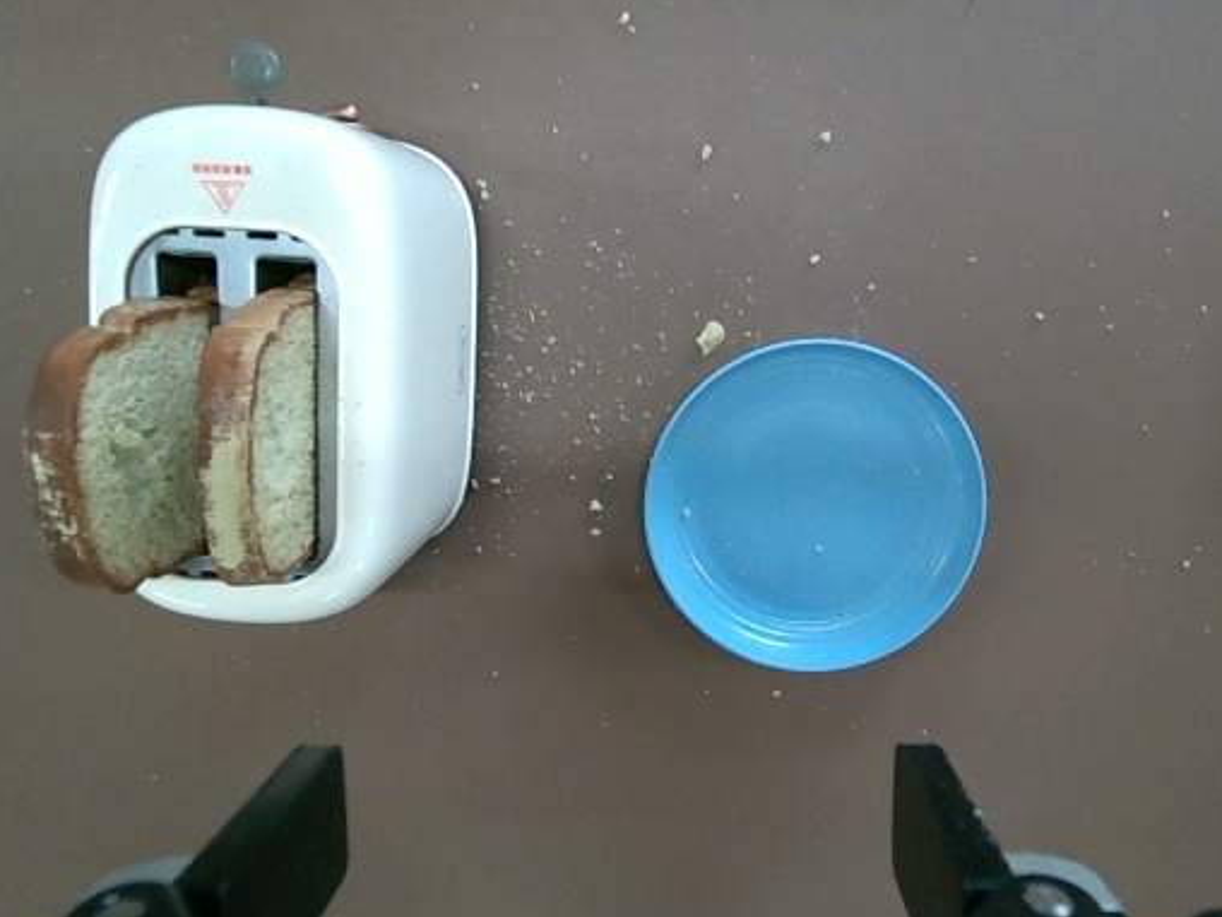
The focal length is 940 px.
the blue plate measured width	7.8 in
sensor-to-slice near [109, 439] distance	13.2 in
